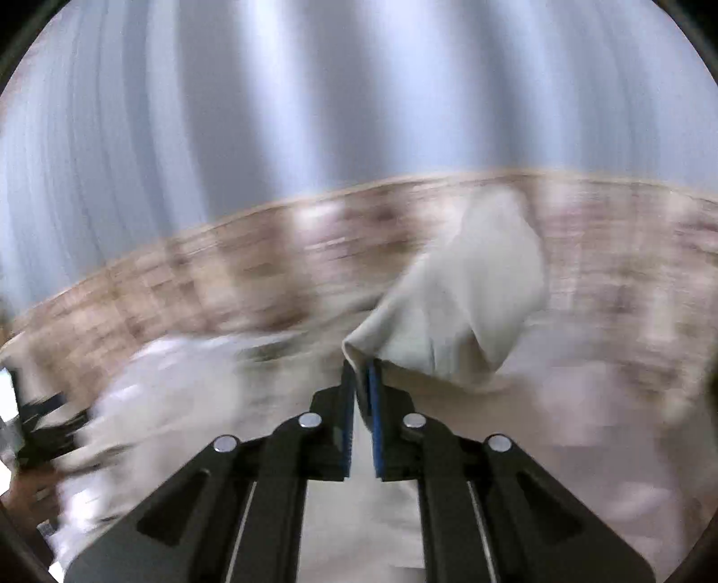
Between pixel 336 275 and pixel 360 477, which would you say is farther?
pixel 336 275

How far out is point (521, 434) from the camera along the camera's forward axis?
0.805 feet

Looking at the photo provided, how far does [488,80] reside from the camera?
306mm

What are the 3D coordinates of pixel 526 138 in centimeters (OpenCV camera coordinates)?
(30.7, -28.9, 37.8)

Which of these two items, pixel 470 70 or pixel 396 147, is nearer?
pixel 470 70

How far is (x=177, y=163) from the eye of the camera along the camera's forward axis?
1.419 feet

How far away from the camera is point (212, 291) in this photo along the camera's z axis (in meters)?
0.620

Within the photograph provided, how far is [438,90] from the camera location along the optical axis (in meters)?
0.339

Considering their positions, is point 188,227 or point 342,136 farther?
point 188,227

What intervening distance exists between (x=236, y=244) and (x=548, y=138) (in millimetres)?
625

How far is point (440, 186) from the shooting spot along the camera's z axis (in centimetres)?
44.2

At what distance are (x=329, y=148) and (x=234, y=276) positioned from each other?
311 mm

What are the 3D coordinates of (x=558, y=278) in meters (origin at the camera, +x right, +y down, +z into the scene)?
(0.379, -0.032, 0.426)

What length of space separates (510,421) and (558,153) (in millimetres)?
431

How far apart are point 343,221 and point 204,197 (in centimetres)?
27.4

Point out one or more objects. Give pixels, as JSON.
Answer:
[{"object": "jacket", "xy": [462, 305]}]

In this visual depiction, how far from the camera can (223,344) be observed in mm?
543

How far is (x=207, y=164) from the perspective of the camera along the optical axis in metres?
0.423
